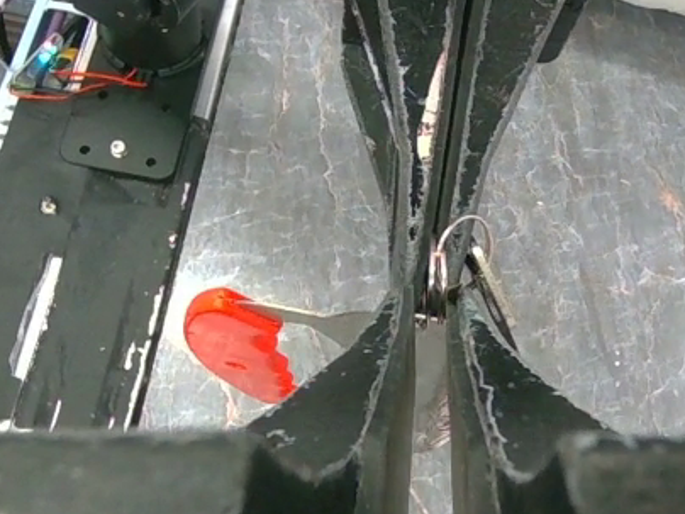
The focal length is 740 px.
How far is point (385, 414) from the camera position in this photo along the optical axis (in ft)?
0.281

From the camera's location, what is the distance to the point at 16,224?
1.500ft

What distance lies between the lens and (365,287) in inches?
18.61

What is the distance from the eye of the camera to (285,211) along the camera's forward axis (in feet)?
1.585

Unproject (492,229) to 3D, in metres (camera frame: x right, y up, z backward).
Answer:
(0.104, 0.019, -0.495)

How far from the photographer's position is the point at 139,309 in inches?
17.84

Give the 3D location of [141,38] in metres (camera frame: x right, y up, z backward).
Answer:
(-0.117, 0.129, -0.443)

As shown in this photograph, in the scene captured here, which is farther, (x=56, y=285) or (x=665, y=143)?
(x=665, y=143)

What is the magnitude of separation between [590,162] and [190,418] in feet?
1.060

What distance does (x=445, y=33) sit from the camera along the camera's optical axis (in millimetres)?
141

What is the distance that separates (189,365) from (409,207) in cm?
31.9

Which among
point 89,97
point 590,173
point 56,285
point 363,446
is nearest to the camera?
point 363,446

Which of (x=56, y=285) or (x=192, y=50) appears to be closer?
(x=56, y=285)

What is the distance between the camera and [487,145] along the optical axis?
0.149 m

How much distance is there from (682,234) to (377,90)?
403 millimetres

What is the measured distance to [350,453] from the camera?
7.0 cm

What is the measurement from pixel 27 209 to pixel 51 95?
0.231ft
